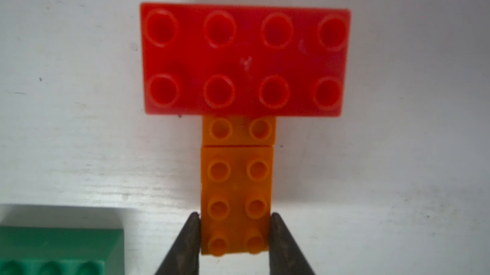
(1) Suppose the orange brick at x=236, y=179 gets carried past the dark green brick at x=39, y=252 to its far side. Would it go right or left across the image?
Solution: Left
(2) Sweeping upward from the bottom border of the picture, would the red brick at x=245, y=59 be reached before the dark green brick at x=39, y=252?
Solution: No
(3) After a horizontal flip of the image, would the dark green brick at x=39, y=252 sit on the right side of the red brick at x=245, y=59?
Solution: Yes
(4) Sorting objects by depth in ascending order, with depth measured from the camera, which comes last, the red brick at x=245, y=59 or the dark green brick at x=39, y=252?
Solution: The dark green brick
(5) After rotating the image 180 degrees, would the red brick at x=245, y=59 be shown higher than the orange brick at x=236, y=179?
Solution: No
